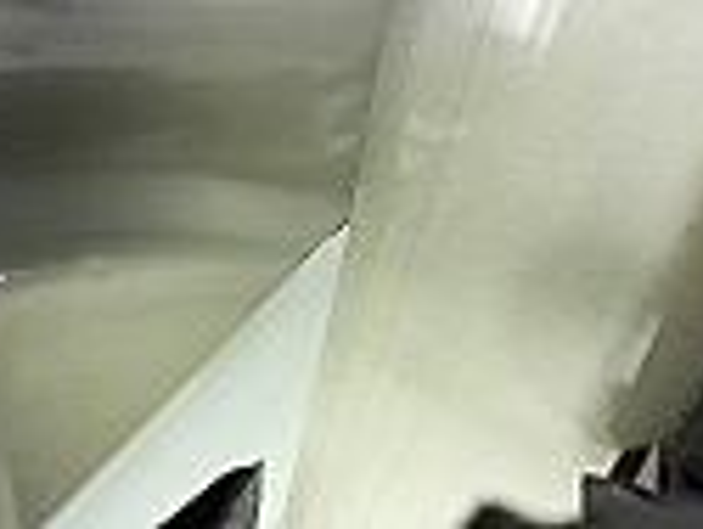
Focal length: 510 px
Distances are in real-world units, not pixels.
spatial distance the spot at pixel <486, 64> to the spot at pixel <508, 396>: 23.8 inches.
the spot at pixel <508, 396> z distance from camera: 38.7 inches.
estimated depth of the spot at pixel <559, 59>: 28.2 inches.
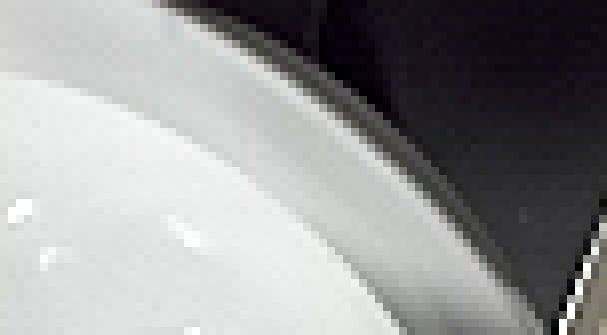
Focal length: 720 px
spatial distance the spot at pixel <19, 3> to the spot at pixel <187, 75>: 1.3 inches.
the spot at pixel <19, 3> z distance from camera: 5.3 inches.
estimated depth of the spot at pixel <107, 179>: 6.5 inches.
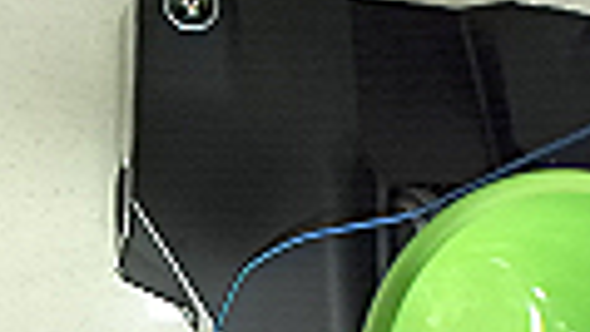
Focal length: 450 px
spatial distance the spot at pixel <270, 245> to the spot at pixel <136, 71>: 8.0 inches.
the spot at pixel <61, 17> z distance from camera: 27.0 inches.
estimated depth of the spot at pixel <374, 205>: 15.8 inches.
